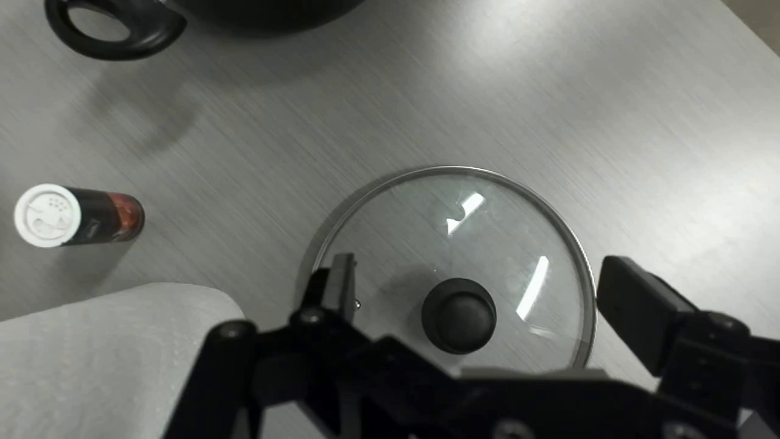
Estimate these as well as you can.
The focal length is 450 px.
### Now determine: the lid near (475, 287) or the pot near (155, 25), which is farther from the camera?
the lid

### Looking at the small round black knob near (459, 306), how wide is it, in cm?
5.6cm

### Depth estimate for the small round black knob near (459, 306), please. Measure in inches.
13.0in

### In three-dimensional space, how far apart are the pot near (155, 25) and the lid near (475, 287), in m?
0.286m

